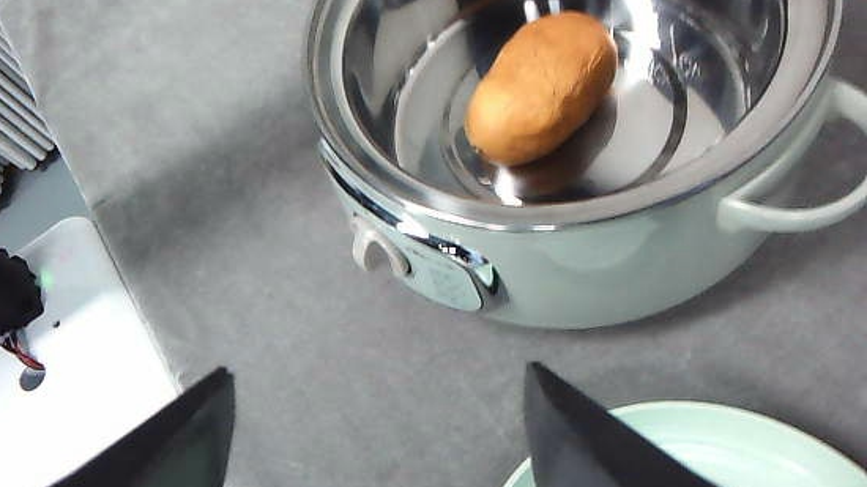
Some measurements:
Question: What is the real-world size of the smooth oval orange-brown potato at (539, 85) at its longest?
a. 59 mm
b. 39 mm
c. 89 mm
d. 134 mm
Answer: c.

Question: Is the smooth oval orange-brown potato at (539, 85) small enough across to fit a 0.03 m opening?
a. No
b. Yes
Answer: a.

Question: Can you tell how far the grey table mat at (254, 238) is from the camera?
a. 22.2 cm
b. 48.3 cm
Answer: b.

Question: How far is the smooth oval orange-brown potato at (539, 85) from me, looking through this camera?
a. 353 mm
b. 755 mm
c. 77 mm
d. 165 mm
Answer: a.

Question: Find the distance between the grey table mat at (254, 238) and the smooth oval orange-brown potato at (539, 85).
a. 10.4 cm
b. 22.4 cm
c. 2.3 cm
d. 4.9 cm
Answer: b.

